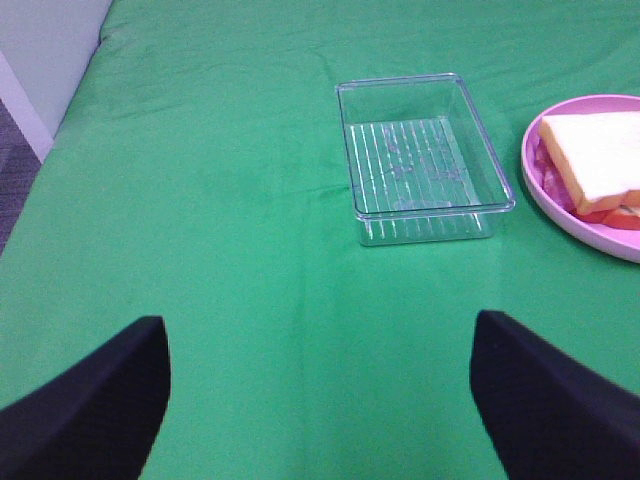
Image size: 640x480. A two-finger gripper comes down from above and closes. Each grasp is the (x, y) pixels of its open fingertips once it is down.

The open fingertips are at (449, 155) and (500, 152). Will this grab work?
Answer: Yes

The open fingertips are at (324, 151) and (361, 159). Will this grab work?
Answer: Yes

